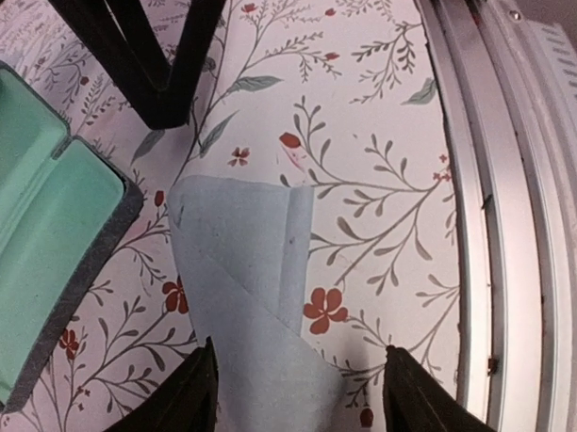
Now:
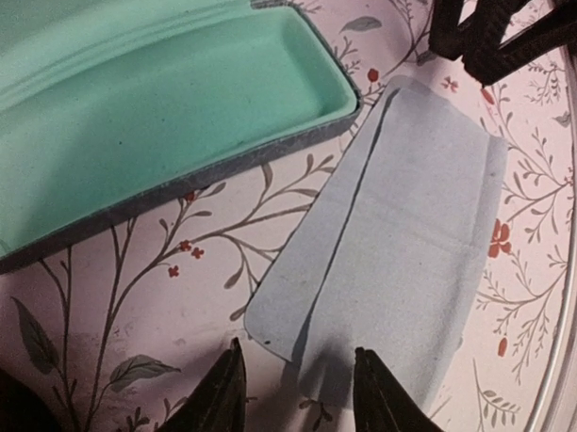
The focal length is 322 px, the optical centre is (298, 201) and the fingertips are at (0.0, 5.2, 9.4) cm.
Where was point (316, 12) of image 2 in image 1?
[112, 155]
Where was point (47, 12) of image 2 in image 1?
out of view
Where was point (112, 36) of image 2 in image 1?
out of view
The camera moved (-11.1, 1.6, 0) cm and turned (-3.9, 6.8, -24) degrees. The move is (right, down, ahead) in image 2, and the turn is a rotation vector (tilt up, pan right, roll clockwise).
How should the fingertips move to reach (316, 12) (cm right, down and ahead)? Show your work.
Match in image 1: (112, 155)
Lens distortion: too large to triangulate
Depth ≈ 14.5 cm
Right of the camera ≈ 0.9 cm
Down from the camera ≈ -9.7 cm
Offset = (right, down, depth) - fingertips = (0.9, -9.7, 14.5) - (0.0, 5.2, 9.4) = (0.9, -14.9, 5.1) cm
Is that point where the fingertips would close? no
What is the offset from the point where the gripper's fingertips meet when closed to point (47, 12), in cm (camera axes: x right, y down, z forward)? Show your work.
Match in image 1: out of view, so can't triangulate
Depth ≈ 8.0 cm
Right of the camera ≈ -9.4 cm
Down from the camera ≈ -7.1 cm
Offset = (right, down, depth) - fingertips = (-9.4, -7.1, 8.0) - (0.0, 5.2, 9.4) = (-9.4, -12.3, -1.4) cm
Is that point where the fingertips would close? no
